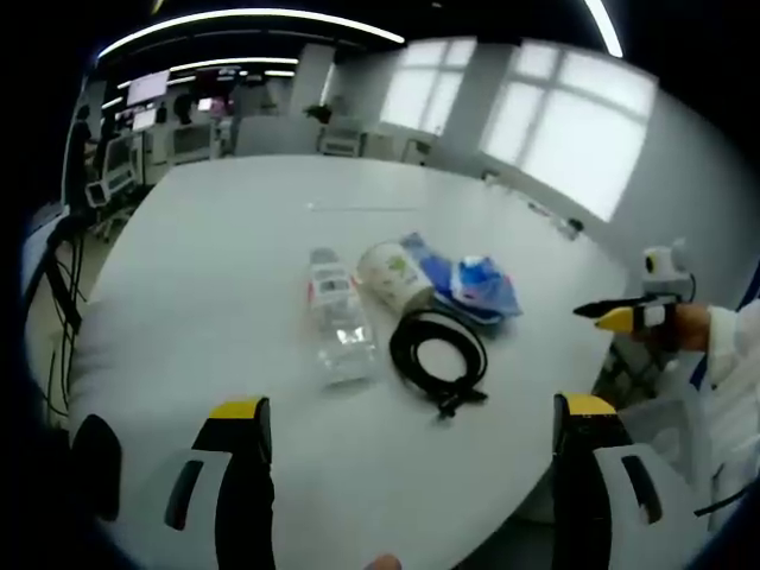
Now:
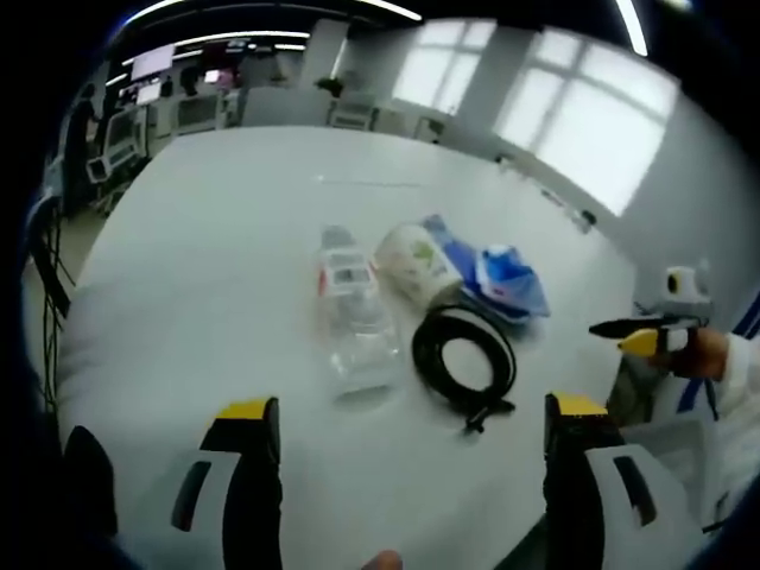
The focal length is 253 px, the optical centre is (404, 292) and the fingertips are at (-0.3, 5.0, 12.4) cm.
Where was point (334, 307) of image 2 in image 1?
[321, 314]
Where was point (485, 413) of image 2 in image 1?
[456, 400]
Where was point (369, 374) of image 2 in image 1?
[352, 368]
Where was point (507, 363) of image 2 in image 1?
[478, 358]
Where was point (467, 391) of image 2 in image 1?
[440, 382]
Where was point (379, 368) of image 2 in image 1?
[360, 363]
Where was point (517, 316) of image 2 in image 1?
[488, 317]
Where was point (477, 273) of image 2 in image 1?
[452, 282]
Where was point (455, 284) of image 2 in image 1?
[427, 291]
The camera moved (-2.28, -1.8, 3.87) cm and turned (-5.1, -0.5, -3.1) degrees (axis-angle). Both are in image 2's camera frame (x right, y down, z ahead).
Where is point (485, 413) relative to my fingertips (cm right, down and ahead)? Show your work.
Same point in image 1: (456, 400)
Lens distortion: too large to triangulate
Depth by eye ≈ 18.5 cm
Right of the camera ≈ 6.7 cm
Down from the camera ≈ 10.0 cm
Offset = (right, down, depth) - fingertips = (6.7, 10.0, 18.5) - (-0.3, 5.0, 12.4) = (7.0, 5.0, 6.1) cm
If I closed now, would that point be between the fingertips? no
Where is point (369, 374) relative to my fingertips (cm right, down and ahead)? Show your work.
Same point in image 1: (352, 368)
Lens distortion: small
With the camera's turn undone = (352, 368) rotated by (5.1, 0.5, 3.1) degrees = (352, 341)
Shift in y = 341 - 374 = -33 px
Pixels from centre = 341 - 292 = 49 px
Depth = (focal length × move down - pixels from centre × move ahead) / shift = (253 × (-1.8) - 49 × 3.87) / (-33) = (-455.4 - 189.63) / (-33) = -645.03 / (-33) = 19.5 cm
Right of the camera ≈ -2.8 cm
Down from the camera ≈ 6.6 cm
Offset = (right, down, depth) - fingertips = (-2.8, 6.6, 19.5) - (-0.3, 5.0, 12.4) = (-2.5, 1.6, 7.1) cm
If I closed now, would that point be between the fingertips? no
